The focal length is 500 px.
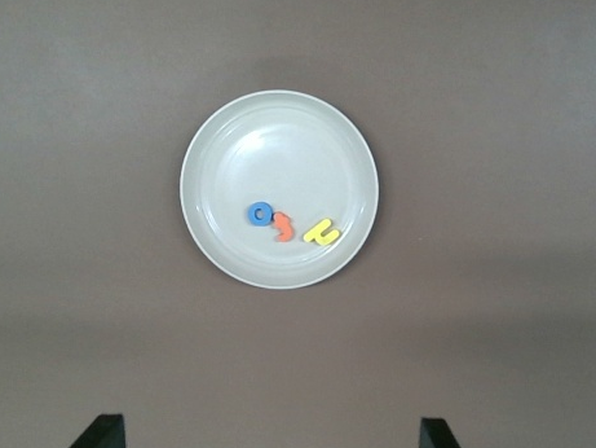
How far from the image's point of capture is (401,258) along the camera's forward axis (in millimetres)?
528

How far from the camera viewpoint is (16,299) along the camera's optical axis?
22.26 inches

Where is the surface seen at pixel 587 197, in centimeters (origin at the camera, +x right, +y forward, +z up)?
(29.7, 50.5, 2.7)

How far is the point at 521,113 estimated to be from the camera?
0.498 m

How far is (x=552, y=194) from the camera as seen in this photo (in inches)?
19.97

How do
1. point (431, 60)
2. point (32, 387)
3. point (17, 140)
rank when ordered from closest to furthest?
point (431, 60), point (17, 140), point (32, 387)

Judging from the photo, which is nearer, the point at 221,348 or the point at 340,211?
the point at 340,211

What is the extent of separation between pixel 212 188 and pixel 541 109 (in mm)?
341

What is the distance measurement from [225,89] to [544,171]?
335mm

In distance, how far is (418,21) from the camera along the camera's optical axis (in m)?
0.492

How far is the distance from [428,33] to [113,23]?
314 millimetres

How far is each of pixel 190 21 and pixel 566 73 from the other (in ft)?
1.230

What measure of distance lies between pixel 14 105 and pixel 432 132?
433 millimetres

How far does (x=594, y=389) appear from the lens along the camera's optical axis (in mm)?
533

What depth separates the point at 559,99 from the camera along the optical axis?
1.619 ft

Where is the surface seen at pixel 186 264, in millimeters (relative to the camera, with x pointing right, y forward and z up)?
(-121, 546, -45)

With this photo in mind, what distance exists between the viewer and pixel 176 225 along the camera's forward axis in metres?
0.540

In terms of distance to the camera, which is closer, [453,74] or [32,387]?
[453,74]

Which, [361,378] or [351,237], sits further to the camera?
[361,378]

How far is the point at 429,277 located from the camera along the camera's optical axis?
0.529m

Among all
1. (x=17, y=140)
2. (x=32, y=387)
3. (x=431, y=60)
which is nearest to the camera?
(x=431, y=60)

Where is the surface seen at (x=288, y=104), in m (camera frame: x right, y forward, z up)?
(-0.009, 0.498, 0.117)

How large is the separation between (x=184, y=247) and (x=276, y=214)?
109 millimetres
